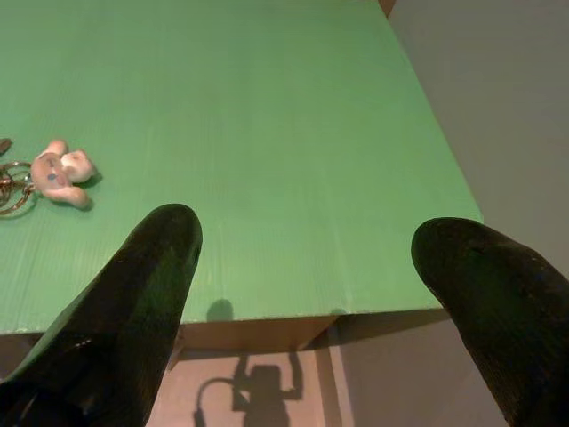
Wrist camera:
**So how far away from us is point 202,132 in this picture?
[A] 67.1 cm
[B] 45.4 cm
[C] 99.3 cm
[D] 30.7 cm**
[D] 30.7 cm

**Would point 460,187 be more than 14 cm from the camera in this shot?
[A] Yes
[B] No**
[A] Yes

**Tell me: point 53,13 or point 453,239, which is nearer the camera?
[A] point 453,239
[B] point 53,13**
[A] point 453,239

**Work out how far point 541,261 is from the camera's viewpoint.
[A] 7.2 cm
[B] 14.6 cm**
[A] 7.2 cm

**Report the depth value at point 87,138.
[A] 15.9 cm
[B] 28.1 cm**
[B] 28.1 cm

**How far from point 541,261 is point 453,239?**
1.8 cm

